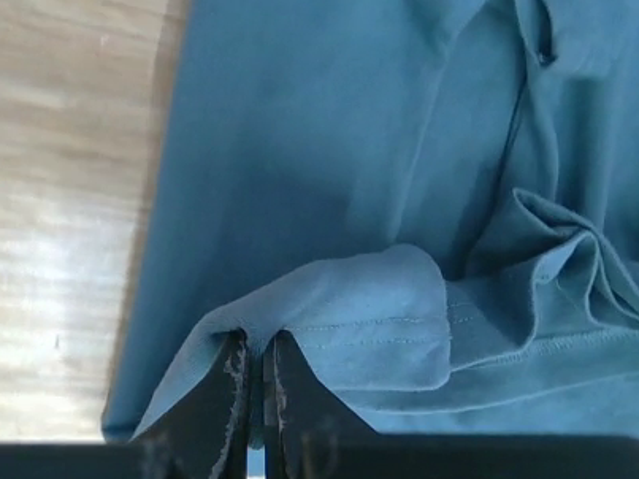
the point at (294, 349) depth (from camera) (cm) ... 12.6
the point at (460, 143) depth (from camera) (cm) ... 23.5
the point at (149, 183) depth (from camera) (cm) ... 20.7
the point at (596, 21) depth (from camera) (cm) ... 21.7
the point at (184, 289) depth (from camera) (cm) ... 21.9
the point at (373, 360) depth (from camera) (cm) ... 17.4
